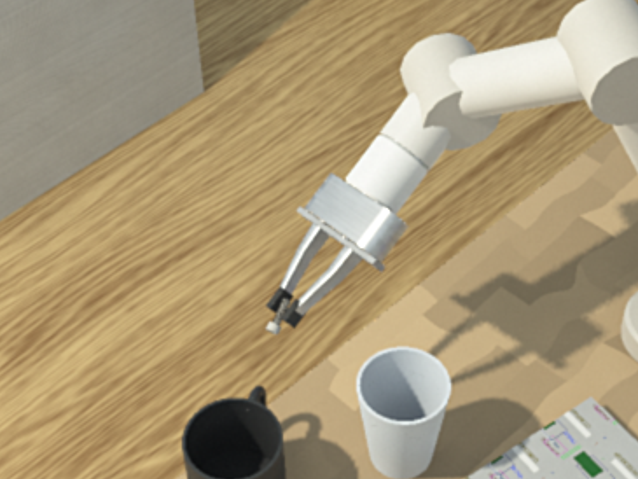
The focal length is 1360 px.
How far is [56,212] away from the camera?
2.515 m

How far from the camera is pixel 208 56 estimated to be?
110.32 inches

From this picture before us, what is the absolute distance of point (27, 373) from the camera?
89.37 inches

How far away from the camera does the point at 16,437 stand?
86.03 inches

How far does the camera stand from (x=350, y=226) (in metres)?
1.222

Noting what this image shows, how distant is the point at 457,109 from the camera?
1.214 metres

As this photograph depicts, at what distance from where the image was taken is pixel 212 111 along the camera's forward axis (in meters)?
2.691
